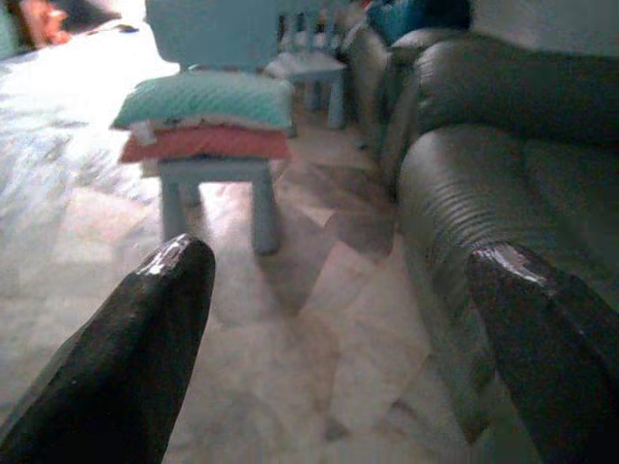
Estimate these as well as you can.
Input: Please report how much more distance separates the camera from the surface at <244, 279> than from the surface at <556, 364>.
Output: approx. 107.1 centimetres
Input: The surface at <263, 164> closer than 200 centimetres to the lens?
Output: yes
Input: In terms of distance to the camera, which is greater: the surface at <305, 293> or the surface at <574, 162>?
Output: the surface at <305, 293>
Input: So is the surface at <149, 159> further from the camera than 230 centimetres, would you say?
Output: no
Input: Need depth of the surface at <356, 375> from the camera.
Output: approx. 92.7 centimetres
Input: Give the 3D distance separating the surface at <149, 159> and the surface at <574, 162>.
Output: approx. 102.8 centimetres
